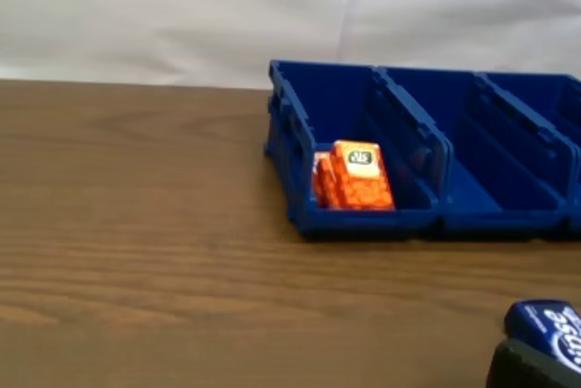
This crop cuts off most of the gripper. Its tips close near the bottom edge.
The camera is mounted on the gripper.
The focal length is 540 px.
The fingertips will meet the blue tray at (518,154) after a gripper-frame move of 22.2 cm to the right, 10.7 cm down and 33.8 cm forward.
